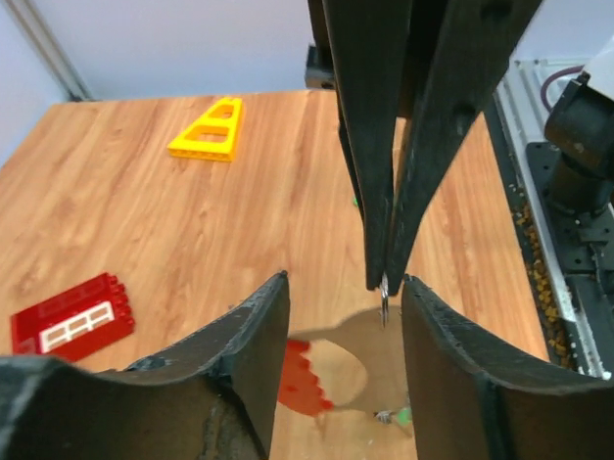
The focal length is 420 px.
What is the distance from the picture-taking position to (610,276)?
1.278 ft

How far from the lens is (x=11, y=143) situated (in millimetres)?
689

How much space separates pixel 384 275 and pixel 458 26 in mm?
93

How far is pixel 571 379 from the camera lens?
6.2 cm

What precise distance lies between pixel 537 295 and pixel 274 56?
54.6 centimetres

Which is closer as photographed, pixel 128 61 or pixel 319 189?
pixel 319 189

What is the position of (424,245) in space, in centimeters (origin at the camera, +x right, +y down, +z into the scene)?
(13.0, 1.7, 45.8)

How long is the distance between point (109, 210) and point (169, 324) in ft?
0.681

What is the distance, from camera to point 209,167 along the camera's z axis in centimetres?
59.6

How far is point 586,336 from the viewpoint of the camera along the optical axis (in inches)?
14.38

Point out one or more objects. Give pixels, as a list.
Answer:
- ring (384, 303)

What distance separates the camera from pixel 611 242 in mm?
412

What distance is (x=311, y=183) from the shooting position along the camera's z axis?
54.6 cm

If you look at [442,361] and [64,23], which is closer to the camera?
[442,361]

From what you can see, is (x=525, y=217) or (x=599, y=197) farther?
(x=525, y=217)

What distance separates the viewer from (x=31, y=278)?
20.33 inches

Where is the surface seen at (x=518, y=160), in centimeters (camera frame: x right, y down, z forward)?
(27.1, -9.0, 51.9)

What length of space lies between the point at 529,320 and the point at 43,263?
54.3cm
